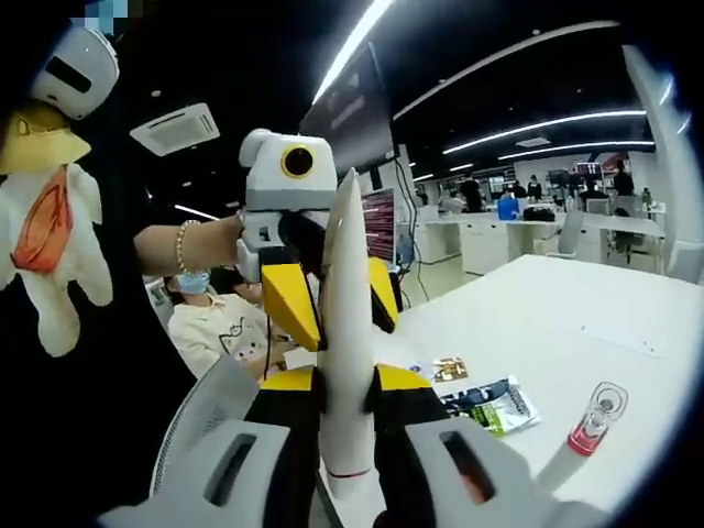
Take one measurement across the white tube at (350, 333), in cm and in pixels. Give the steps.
Real size ≈ 2.1 cm
Edge pixels: (323, 333), (371, 333)
Apparent size = 371 − 323 = 48 px
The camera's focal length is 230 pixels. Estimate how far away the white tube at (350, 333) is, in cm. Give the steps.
Distance from the camera = focal length × real size / apparent size = 230 × 2.1 / 48 = 10.1 cm
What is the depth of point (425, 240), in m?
3.71
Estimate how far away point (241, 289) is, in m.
1.53
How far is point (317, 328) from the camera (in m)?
0.10
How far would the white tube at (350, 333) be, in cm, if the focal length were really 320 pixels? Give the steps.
Distance from the camera = focal length × real size / apparent size = 320 × 2.1 / 48 = 14.0 cm
